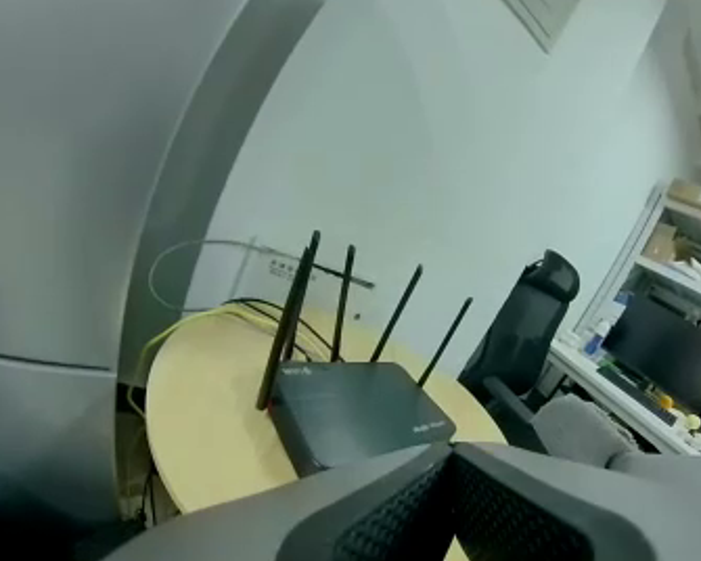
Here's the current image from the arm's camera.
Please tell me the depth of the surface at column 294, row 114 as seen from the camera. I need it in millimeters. Maybe 607 millimetres.
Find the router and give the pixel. column 354, row 409
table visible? Yep.
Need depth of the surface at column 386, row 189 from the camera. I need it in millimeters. 729 millimetres, roughly.
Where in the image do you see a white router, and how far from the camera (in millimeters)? There isn't a white router in this view.
